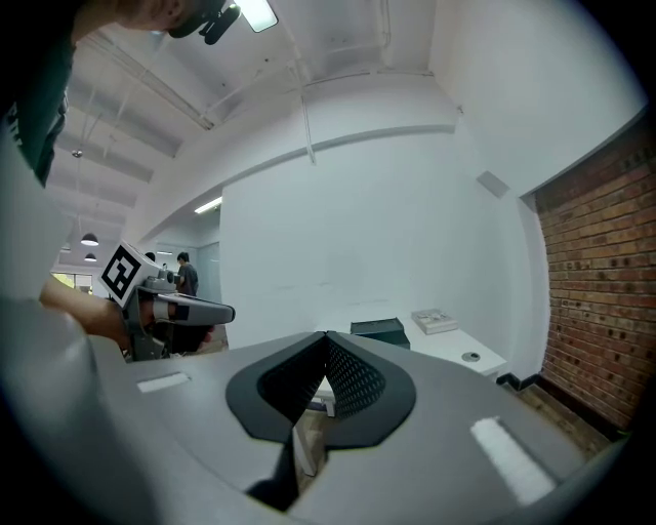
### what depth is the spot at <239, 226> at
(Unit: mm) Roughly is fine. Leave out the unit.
1242

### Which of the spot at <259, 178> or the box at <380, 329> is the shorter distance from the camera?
box at <380, 329>

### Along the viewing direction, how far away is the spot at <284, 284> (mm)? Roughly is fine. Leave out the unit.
1088

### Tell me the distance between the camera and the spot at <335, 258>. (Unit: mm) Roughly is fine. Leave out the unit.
1012

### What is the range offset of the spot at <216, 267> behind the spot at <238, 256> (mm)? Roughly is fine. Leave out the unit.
1652

